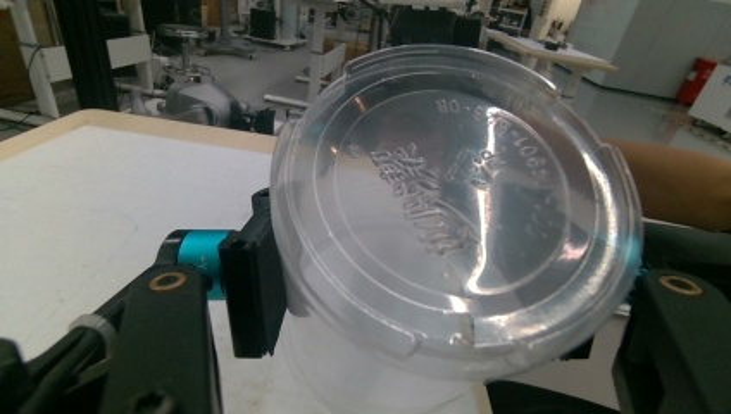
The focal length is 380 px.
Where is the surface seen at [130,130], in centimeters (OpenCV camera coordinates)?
(-36.3, -11.9, 57.3)

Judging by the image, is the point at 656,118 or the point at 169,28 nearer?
the point at 169,28

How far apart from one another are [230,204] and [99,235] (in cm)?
12.4

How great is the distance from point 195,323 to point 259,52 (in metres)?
4.522

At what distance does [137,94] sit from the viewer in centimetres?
222.2

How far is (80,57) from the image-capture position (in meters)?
1.116

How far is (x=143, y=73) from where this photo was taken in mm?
2406

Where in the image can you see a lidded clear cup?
[457, 207]

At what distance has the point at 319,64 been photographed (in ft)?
8.127

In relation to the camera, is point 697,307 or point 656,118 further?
point 656,118

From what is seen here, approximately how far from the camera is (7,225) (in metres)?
0.333

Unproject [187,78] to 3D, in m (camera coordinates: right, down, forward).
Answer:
(-1.206, -0.868, 2.512)

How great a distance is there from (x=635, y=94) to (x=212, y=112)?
4857mm

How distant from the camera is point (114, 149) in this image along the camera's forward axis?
48.4cm

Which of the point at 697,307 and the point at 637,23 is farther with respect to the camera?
the point at 637,23

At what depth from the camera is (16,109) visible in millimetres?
1839

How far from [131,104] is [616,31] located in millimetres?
4840

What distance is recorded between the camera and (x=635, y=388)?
7.0cm
